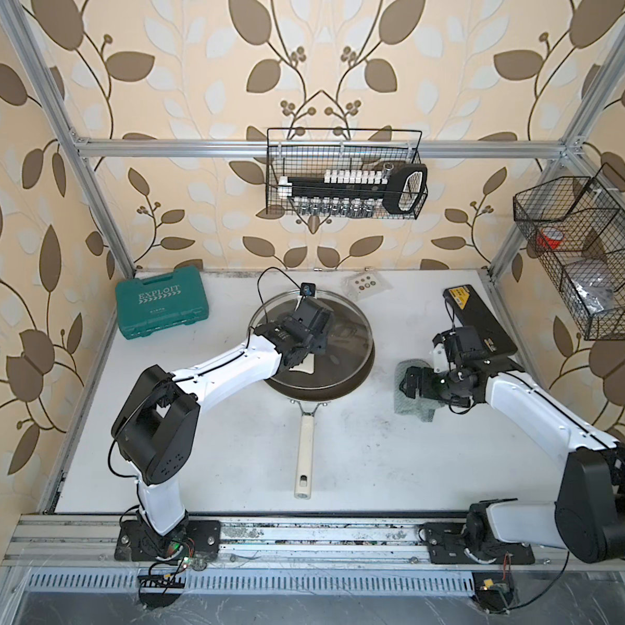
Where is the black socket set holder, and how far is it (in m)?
(401, 188), 0.851 m
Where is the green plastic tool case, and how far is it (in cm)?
(151, 302), 108.5 cm
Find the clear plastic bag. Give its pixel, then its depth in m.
(596, 291), 0.739 m
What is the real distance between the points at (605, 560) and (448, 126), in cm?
86.1
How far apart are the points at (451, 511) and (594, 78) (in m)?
0.98
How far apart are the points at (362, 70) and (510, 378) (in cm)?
68.3
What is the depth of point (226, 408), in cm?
93.9
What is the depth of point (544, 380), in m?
1.04
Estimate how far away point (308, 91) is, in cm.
85.3
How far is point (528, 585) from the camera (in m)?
0.70
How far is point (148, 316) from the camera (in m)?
1.06
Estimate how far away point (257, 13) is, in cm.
74.5
